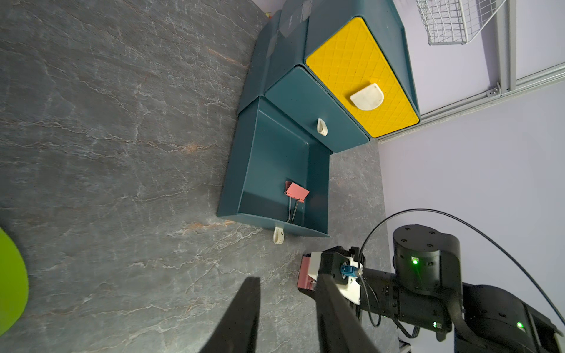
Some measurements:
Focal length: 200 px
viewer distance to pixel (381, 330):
53.5 centimeters
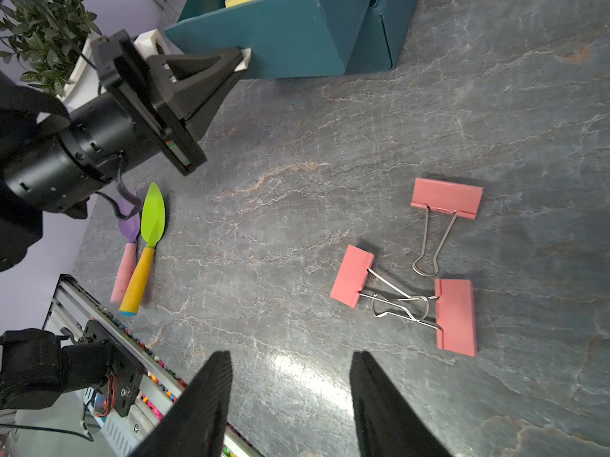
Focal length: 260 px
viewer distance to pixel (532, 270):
20.3 centimeters
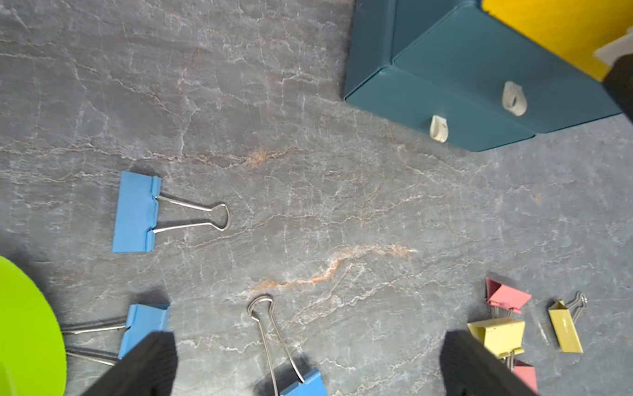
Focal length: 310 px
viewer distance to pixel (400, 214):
32.7 centimeters
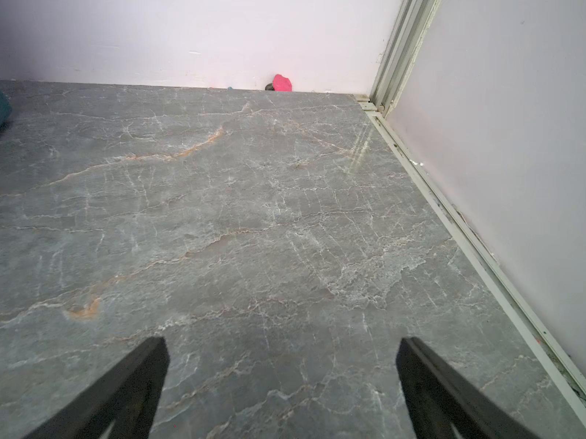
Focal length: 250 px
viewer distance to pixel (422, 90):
36.6 centimeters
